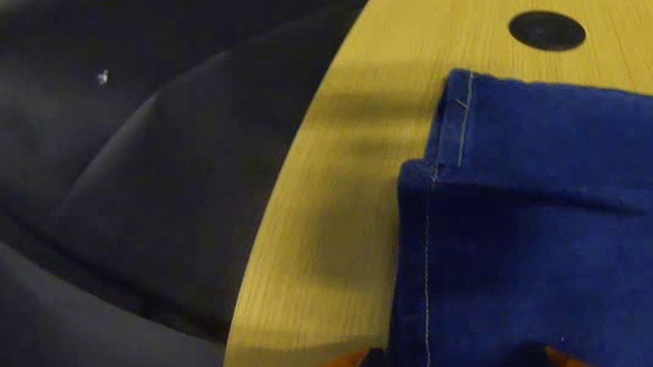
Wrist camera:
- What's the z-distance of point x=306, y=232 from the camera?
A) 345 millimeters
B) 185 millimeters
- B) 185 millimeters
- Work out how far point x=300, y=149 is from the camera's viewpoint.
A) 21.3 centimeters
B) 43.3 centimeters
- A) 21.3 centimeters
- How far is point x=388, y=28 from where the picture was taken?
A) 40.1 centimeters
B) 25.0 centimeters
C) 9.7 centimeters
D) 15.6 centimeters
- B) 25.0 centimeters
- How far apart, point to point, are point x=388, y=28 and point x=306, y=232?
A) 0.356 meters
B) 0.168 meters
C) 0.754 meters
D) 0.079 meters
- B) 0.168 meters
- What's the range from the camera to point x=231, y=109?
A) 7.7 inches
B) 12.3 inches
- B) 12.3 inches
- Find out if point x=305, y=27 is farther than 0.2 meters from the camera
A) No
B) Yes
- B) Yes
